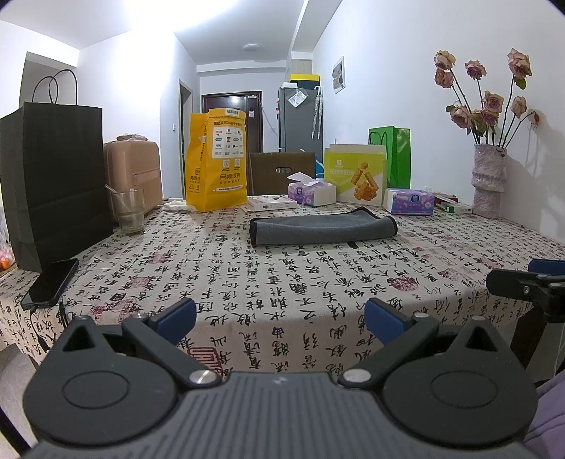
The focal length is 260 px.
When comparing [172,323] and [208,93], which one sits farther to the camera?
[208,93]

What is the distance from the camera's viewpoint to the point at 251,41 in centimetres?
319.9

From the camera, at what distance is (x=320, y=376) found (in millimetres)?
58

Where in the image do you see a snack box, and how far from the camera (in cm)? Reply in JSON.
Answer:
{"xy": [357, 176], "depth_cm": 80.6}

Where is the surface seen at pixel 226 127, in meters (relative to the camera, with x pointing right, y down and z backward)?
(-0.157, -0.311, -0.699)

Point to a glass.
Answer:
(129, 209)

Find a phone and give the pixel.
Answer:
(51, 282)

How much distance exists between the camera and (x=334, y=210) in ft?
2.417

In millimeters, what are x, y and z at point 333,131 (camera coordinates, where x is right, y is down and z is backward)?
(596, -1193, -2796)

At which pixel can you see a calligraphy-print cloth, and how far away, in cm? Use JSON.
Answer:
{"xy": [282, 282], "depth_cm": 34.4}

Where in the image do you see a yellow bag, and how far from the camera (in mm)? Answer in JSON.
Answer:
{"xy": [217, 159], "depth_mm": 716}

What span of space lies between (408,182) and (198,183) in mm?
693

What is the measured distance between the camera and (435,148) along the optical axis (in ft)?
3.533

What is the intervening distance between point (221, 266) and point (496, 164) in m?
0.825

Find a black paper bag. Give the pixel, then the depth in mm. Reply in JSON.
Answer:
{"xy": [57, 186], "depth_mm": 365}

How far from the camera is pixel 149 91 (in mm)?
2441

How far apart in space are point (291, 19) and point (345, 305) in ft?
11.864

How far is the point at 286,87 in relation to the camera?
120.50 inches

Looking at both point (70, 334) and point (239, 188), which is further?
point (239, 188)

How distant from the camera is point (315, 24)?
242.1 cm

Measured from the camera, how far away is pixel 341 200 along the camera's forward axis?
862 mm

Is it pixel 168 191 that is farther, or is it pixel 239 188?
pixel 168 191

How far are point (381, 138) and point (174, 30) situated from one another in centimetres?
343.5
